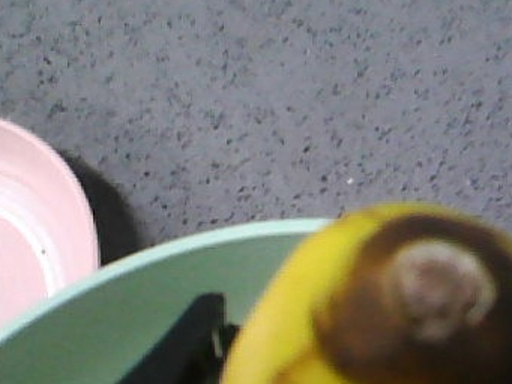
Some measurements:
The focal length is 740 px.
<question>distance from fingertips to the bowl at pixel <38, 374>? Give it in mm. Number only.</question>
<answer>89</answer>
